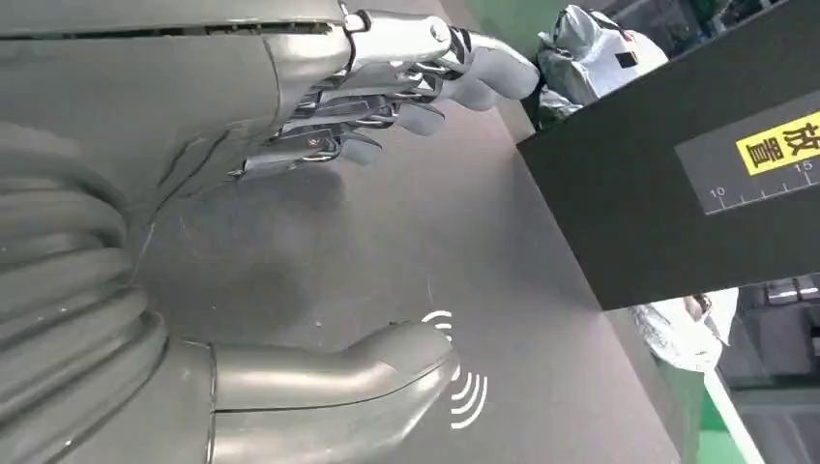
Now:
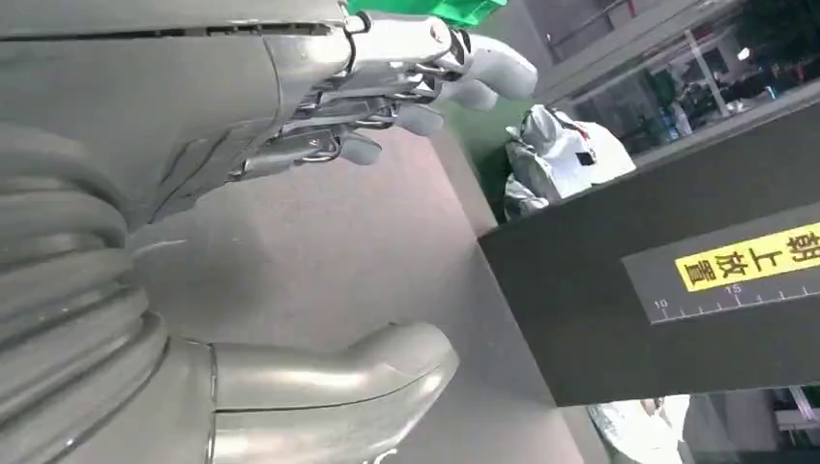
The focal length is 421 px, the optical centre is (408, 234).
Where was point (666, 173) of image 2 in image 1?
[730, 43]
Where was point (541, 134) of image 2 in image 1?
[576, 37]
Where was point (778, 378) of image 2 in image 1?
out of view
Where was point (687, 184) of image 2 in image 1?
[754, 52]
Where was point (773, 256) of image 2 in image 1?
out of view
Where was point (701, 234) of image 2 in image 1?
[768, 108]
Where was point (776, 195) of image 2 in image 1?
out of view
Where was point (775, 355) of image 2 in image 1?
out of view
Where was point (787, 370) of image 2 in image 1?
out of view
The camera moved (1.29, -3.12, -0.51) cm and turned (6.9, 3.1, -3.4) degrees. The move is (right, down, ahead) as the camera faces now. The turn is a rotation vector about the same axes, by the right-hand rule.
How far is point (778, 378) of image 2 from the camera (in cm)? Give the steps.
Match in image 1: out of view, so can't triangulate
Depth by eye ~ 26.4 cm
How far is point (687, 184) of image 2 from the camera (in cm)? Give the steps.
Match in image 1: (754, 52)
Lens distortion: small
Corrected for the turn = (754, 52) rotated by (-6.9, -3.1, 3.4) degrees = (713, 134)
Parallax in y = 134 - 184 = -50 px
Pixels from centre = 134 - 234 = -100 px
Depth = (focal length * move down - pixels from centre * move ahead) / parallax = (421 * (-3.12) - (-100) * (-0.51)) / (-50) = (-1313.52 - 51) / (-50) = -1364.52 / (-50) = 27.3 cm
